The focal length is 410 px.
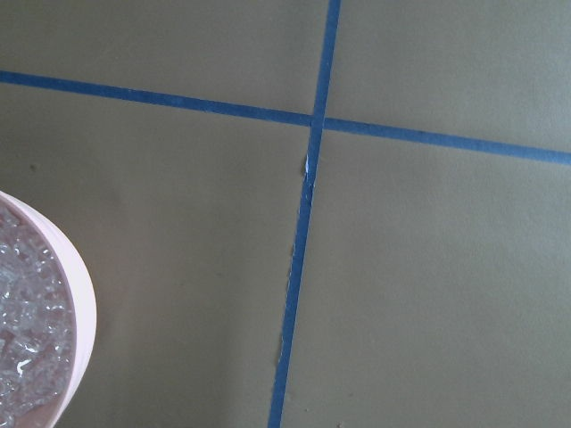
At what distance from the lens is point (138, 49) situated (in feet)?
1.158

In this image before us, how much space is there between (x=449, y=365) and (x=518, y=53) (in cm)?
27.3

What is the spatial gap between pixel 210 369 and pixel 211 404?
0.094ft

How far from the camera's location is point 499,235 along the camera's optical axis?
350 millimetres

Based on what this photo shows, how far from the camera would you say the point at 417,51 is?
355 mm

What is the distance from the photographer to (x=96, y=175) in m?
0.349

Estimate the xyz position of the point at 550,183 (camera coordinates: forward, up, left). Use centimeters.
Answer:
(35.2, 2.5, -22.6)

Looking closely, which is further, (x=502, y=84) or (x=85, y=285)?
(x=502, y=84)

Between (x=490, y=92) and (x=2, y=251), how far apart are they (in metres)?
0.410

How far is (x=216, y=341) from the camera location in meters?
0.345

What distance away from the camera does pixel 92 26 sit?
13.91 inches

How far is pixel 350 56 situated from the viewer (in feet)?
1.164

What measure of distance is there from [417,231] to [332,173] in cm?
8.7

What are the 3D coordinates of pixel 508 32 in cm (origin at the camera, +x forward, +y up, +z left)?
(35.6, 15.6, -19.2)

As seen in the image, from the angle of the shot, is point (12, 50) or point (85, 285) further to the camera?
point (12, 50)

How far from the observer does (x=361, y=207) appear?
35.0cm

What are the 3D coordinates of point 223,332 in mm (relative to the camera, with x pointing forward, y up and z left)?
(345, -100, 53)

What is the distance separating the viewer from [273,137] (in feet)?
1.154

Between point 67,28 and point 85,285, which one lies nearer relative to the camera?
point 85,285

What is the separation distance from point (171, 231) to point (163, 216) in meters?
0.015

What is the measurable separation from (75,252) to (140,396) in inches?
5.38
